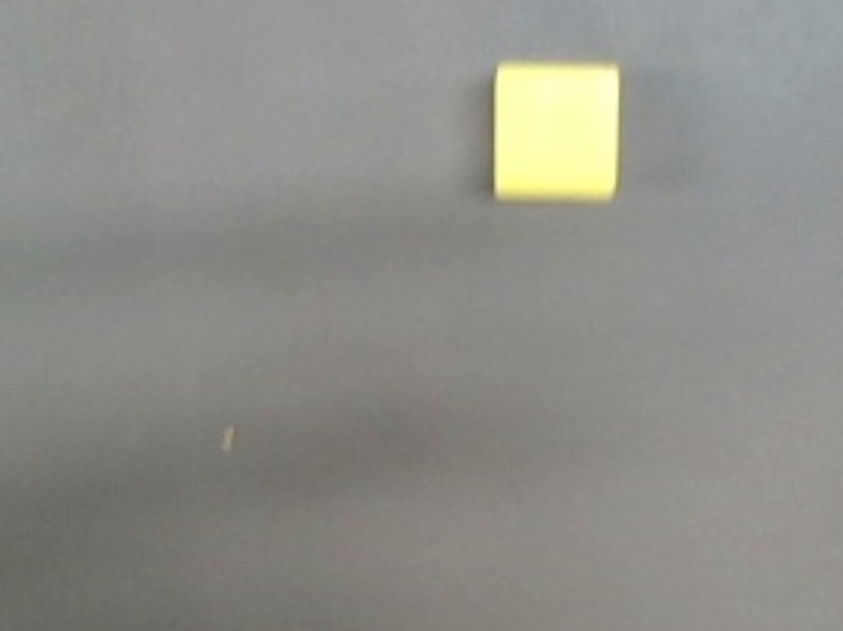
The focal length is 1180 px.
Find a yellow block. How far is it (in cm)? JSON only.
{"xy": [556, 150], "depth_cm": 47.4}
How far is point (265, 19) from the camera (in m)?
0.511
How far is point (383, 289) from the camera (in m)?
0.531
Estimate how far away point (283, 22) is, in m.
0.512
